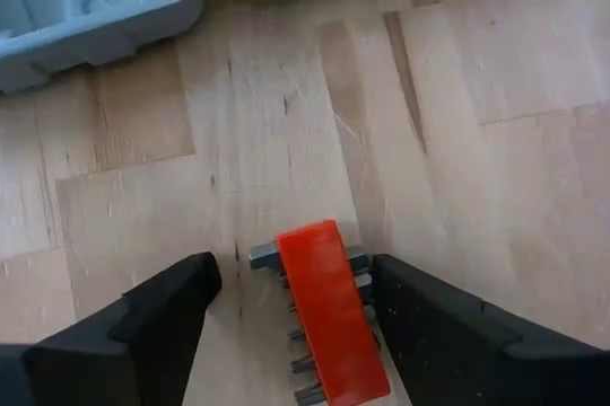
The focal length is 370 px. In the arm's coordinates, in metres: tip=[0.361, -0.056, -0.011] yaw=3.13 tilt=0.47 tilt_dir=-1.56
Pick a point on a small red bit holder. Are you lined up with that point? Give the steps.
Small red bit holder: pixel (329, 310)
Going straight down, the gripper lands at: (287, 270)
Offset right in the image ≈ 0.009 m
Offset up in the image ≈ -0.010 m
Image right, in the arm's axes = (cos(yaw), sin(yaw)) = (cos(3.13), sin(3.13)) = (-1.000, 0.012)
Image up, in the arm's axes = (-sin(yaw), cos(yaw)) = (-0.012, -1.000)
Move = offset right × image right + offset up × image up = 0.009 × (-1.000, 0.012) + (-0.010) × (-0.012, -1.000) = (-0.009, 0.010) m
Target = tip + move = (0.361, -0.056) + (-0.009, 0.010) = (0.352, -0.046) m
Distance to move = √((-0.009)² + 0.010²) = 0.013 m
Lined up (within 0.02 m)? 0.013 < 0.02, so yes
